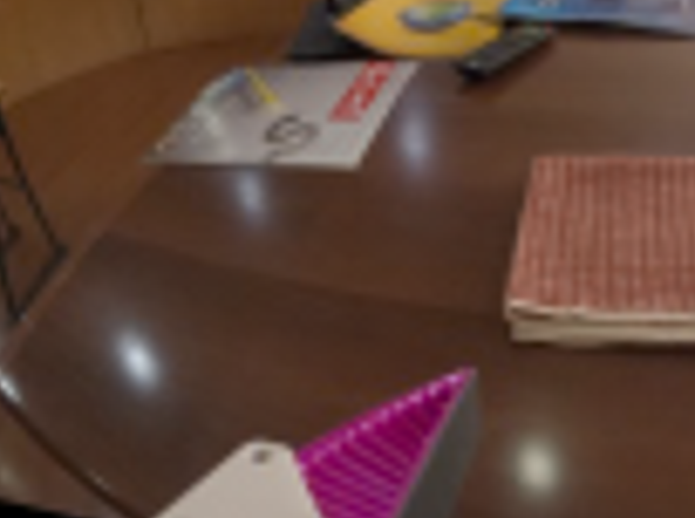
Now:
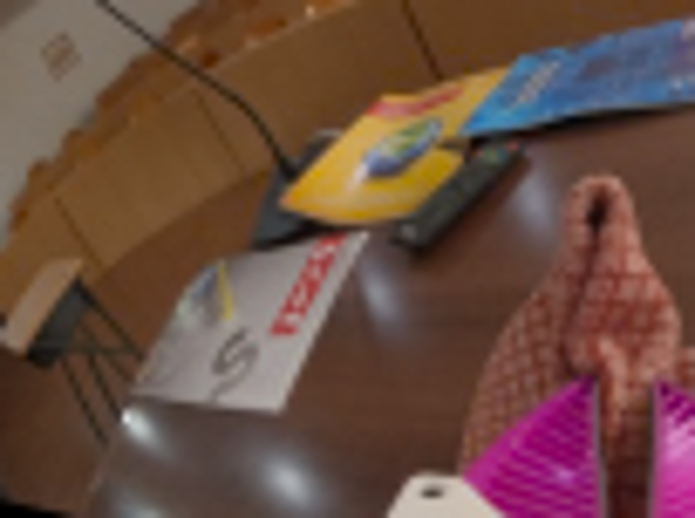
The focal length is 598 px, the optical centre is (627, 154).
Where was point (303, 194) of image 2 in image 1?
[354, 25]
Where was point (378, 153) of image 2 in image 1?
[414, 13]
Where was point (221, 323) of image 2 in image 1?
[264, 110]
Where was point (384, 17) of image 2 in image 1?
out of view
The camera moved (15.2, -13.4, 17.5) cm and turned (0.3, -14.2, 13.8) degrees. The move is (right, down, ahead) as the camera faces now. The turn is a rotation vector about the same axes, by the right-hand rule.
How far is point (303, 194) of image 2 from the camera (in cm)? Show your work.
Match in image 1: (354, 25)
Lens distortion: too large to triangulate
Estimated depth ≈ 56.5 cm
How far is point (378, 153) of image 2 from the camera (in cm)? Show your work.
Match in image 1: (414, 13)
Lens distortion: too large to triangulate
Estimated depth ≈ 64.7 cm
